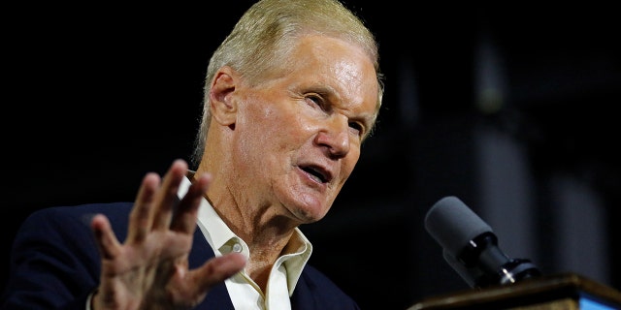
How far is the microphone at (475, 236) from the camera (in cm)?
239.3
